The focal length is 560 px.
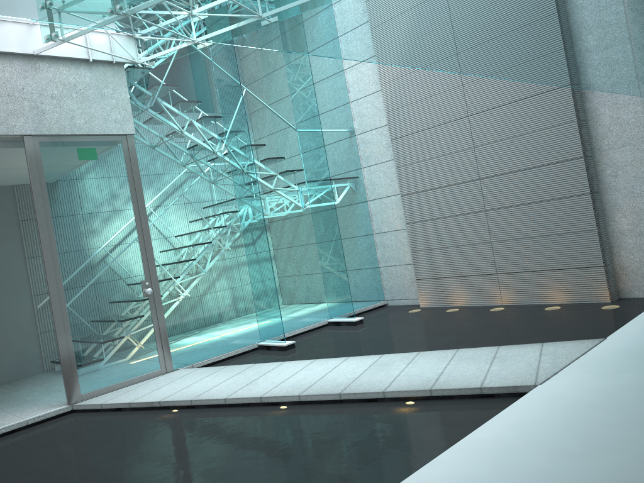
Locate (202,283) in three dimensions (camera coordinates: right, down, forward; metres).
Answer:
(-1.08, 0.56, 5.04)

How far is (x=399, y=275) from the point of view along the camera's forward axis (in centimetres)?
649

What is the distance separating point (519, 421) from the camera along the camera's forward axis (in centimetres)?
239

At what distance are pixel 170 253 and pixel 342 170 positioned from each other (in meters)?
2.41

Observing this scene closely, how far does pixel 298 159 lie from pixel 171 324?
2251mm

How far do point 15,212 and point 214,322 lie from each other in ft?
8.54

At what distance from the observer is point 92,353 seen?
14.2 feet

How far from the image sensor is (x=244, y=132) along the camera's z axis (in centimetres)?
519

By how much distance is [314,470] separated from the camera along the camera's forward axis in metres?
2.40

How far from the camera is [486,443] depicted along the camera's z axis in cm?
222

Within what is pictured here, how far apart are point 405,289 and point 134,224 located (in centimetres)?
318

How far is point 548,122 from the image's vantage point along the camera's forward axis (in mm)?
4855

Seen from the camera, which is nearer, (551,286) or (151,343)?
(151,343)

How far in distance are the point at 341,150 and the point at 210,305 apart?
2482 millimetres

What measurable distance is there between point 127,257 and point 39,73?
1575mm

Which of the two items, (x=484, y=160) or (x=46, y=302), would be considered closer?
(x=484, y=160)

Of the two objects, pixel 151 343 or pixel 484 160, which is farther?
pixel 484 160

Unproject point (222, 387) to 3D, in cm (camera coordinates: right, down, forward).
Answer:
(-69, 115, 388)

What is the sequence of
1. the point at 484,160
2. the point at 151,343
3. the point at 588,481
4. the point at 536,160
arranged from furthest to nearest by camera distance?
the point at 484,160
the point at 536,160
the point at 151,343
the point at 588,481

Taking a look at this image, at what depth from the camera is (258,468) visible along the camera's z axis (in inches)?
99.3

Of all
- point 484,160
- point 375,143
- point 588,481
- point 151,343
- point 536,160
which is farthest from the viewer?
point 375,143

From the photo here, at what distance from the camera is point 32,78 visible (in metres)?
4.25

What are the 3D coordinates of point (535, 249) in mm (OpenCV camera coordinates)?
(1943, 247, 5073)
